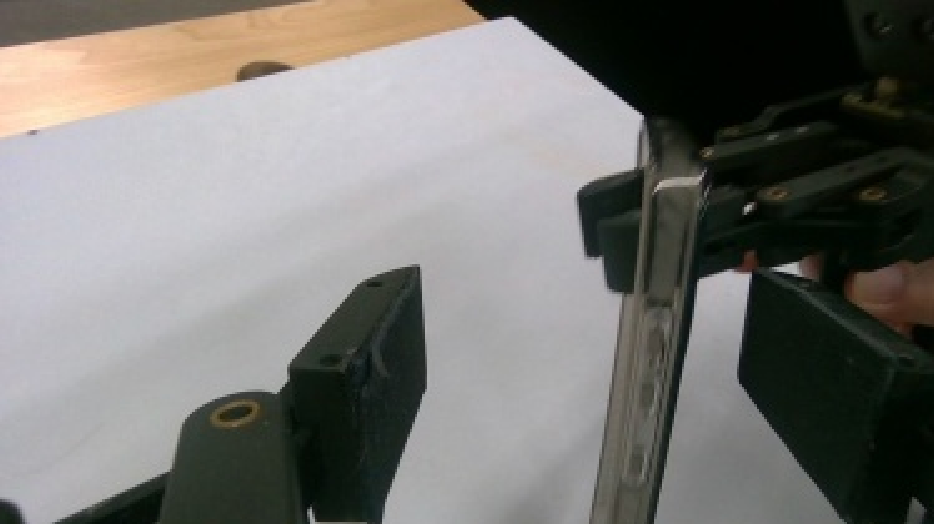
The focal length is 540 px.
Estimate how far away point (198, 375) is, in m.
0.236
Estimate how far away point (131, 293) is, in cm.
24.8
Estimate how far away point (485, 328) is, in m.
0.302
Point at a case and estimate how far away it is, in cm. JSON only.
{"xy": [650, 375], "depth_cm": 10.2}
